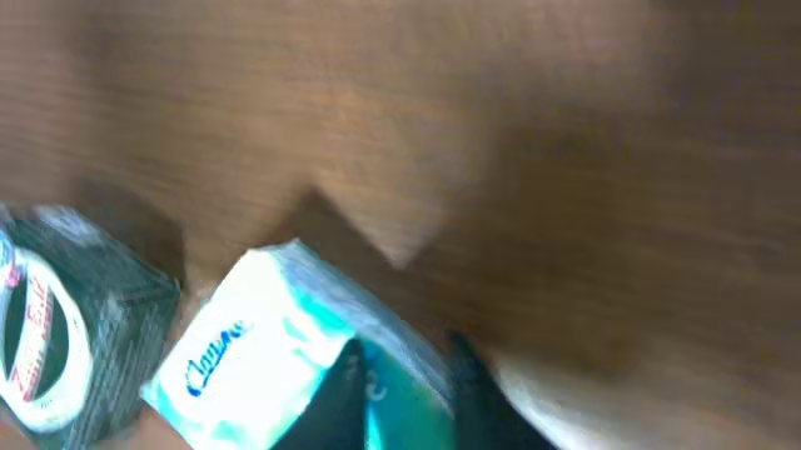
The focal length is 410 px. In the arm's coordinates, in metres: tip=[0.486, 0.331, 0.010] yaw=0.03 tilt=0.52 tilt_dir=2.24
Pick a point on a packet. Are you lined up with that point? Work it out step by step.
Packet: pixel (88, 300)
Spot straight below the gripper: (396, 372)
Error right in the image ≈ -0.092 m
Error up in the image ≈ 0.012 m
Image right, in the arm's axes = (cos(yaw), sin(yaw)) = (cos(0.03), sin(0.03)) = (1.000, 0.030)
Image up, in the arm's axes = (-sin(yaw), cos(yaw)) = (-0.030, 1.000)
Move = error right × image right + error up × image up = -0.092 × (1.000, 0.030) + 0.012 × (-0.030, 1.000) = (-0.092, 0.009) m
Target = tip + move = (0.486, 0.331) + (-0.092, 0.009) = (0.394, 0.340) m
Length of the move = √((-0.092)² + 0.009²) = 0.092 m
Lined up (within 0.02 m)? 0.092 ≥ 0.02, so no
